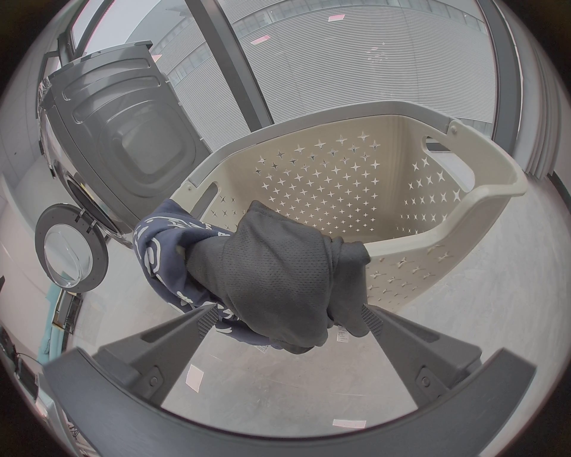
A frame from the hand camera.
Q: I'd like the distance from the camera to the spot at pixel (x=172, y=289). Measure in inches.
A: 4.0
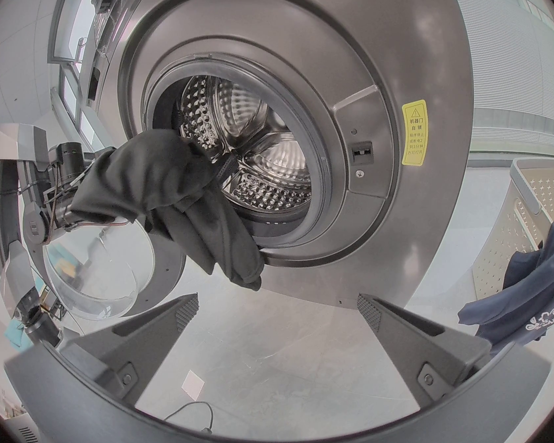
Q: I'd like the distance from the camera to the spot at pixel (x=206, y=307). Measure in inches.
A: 25.0
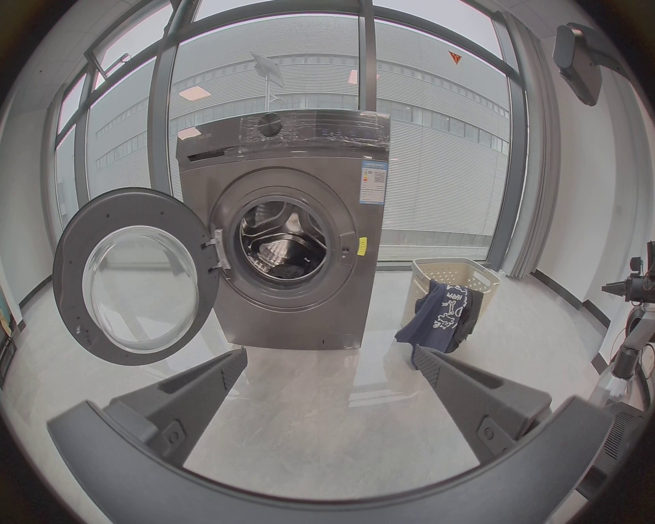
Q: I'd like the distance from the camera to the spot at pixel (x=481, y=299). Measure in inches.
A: 21.0
